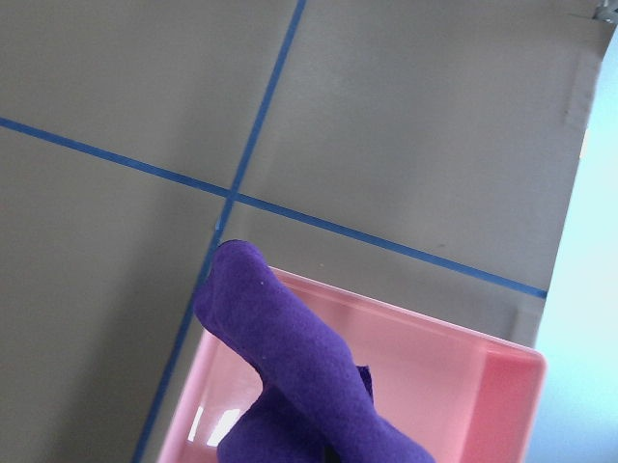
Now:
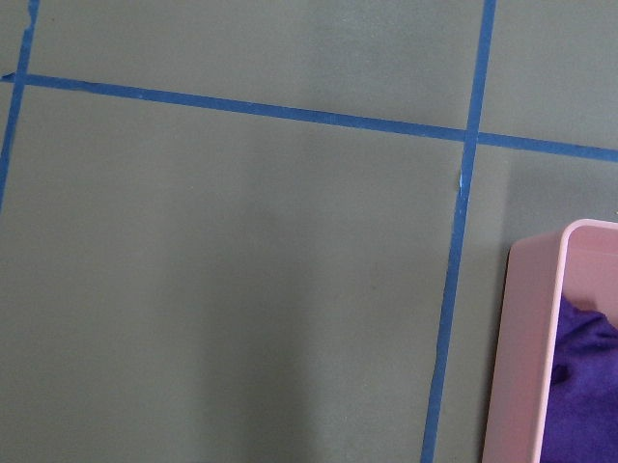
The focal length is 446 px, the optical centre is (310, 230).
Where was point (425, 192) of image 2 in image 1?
[190, 228]
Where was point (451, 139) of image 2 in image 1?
[217, 194]
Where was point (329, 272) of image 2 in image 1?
[107, 274]
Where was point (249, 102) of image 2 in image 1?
[75, 140]
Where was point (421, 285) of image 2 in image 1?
[173, 294]
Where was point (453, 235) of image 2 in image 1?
[204, 262]
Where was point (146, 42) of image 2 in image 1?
[8, 82]
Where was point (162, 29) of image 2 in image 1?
[23, 75]
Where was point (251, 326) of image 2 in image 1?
[37, 305]
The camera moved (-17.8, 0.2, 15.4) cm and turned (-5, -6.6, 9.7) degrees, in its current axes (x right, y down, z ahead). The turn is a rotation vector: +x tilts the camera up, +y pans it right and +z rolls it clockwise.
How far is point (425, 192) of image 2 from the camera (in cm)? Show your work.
Same point in image 1: (190, 228)
Lens distortion: small
Corrected for the turn = (190, 228) rotated by (5, 6.6, -9.7) degrees = (241, 205)
Parallax in x = 241 - 425 = -184 px
Pixels from centre = 241 - 310 = -69 px
Depth = (focal length * move right - pixels from centre * move ahead) / parallax = (446 * (-17.8) - (-69) * 15.4) / (-184) = (-7938.8 - (-1062.6)) / (-184) = -6876.2 / (-184) = 37.4 cm
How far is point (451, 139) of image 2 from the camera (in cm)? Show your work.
Same point in image 1: (217, 194)
Lens distortion: small
Corrected for the turn = (217, 194) rotated by (5, 6.6, -9.7) degrees = (261, 167)
Parallax in x = 261 - 451 = -190 px
Pixels from centre = 261 - 310 = -49 px
Depth = (focal length * move right - pixels from centre * move ahead) / parallax = (446 * (-17.8) - (-49) * 15.4) / (-190) = (-7938.8 - (-754.6)) / (-190) = -7184.2 / (-190) = 37.8 cm
